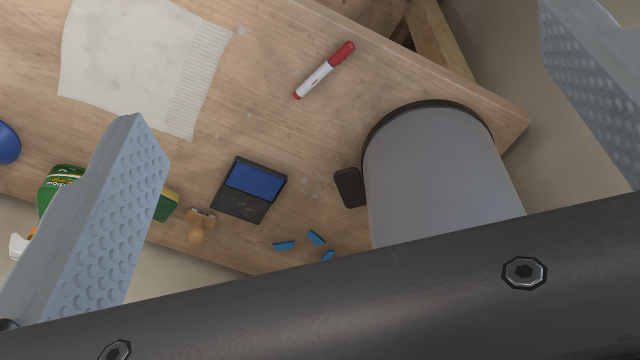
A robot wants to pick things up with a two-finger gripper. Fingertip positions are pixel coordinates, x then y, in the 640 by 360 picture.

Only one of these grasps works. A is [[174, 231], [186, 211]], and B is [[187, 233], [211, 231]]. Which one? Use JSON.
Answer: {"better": "B", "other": "misses"}

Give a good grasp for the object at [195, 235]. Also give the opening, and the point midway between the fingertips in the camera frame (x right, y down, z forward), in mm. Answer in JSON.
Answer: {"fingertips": [[185, 223], [211, 235]], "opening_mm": 59, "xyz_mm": [-243, 100, 1075]}

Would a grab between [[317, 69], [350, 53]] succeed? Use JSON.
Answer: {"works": false, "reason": "too_narrow"}

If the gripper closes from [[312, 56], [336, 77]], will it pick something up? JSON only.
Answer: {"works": true}

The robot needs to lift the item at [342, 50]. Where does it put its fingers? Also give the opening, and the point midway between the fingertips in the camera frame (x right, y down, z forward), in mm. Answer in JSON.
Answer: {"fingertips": [[313, 62], [329, 76]], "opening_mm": 37, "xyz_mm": [3, -186, 903]}

